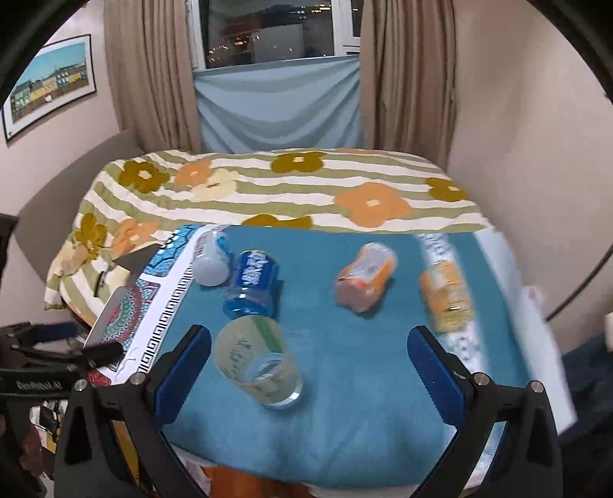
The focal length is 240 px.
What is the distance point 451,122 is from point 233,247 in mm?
1411

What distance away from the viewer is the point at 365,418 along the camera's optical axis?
0.213 m

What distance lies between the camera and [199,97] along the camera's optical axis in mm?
1180

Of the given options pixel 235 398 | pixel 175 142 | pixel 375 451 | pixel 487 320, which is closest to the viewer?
pixel 375 451

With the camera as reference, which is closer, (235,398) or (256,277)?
(235,398)

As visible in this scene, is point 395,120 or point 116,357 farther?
point 395,120

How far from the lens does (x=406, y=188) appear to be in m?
0.899

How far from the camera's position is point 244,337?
0.180 m

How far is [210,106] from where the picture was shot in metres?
1.245

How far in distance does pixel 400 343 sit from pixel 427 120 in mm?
1462

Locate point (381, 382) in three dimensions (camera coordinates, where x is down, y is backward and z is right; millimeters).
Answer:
(142, -242, 86)

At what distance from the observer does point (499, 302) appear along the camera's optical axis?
11.49 inches

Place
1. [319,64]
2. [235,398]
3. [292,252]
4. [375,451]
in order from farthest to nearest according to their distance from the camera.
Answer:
1. [319,64]
2. [292,252]
3. [235,398]
4. [375,451]

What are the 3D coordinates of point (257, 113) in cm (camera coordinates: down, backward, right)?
(-98.1, -131.1, -33.3)

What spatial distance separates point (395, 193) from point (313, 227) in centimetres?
39.3

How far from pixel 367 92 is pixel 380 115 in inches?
7.07

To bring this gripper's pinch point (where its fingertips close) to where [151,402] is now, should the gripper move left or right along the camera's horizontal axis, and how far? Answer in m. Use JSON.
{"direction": "left", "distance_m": 0.052}

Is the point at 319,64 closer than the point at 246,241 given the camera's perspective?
No

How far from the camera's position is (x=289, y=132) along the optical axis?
140.8 centimetres

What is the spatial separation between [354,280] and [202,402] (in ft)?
0.796

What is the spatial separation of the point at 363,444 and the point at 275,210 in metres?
0.762

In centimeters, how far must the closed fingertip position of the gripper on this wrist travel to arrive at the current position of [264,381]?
8.2

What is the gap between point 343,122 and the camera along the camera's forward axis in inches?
53.05

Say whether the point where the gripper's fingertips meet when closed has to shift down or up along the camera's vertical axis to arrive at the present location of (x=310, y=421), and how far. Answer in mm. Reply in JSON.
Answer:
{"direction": "down", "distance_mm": 138}

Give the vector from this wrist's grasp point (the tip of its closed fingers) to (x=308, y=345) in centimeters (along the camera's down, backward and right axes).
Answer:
(6.9, -15.5, 0.0)

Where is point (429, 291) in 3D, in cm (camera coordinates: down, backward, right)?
(3.9, -28.3, 16.2)

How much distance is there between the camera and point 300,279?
1.189 ft
